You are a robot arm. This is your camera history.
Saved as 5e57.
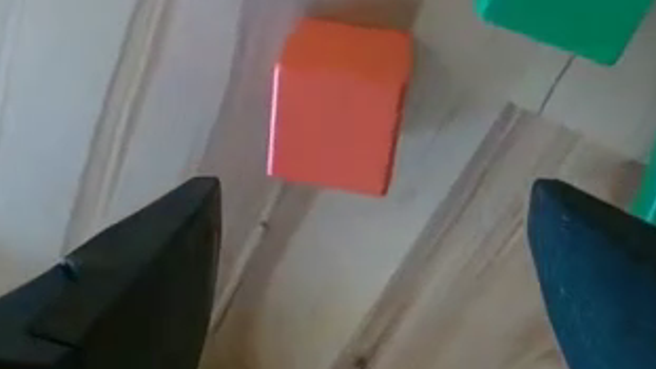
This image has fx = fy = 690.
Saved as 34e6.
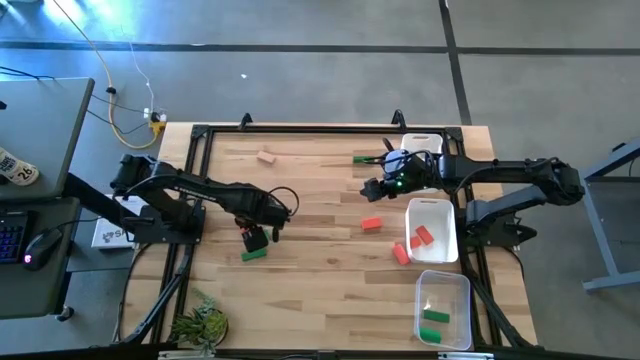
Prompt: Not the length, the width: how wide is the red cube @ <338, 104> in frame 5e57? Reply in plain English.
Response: The span of the red cube @ <338, 104> in frame 5e57 from edge to edge is 3.0 centimetres.

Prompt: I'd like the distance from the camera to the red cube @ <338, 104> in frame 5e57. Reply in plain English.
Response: The red cube @ <338, 104> in frame 5e57 appears at a camera distance of 15.9 centimetres.

